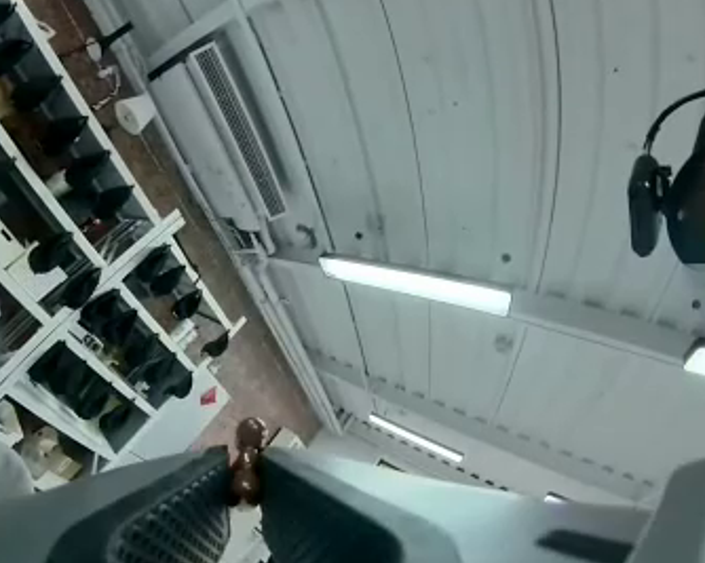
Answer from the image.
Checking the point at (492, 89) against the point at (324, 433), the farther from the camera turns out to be the point at (324, 433).
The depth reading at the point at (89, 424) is 1.63 meters.
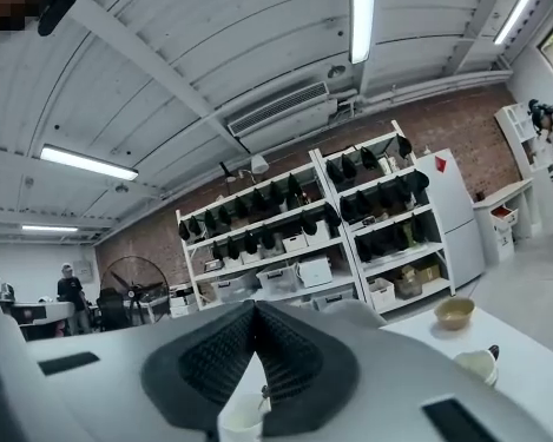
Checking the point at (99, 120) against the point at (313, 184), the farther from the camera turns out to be the point at (313, 184).
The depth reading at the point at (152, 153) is 2.32 meters.
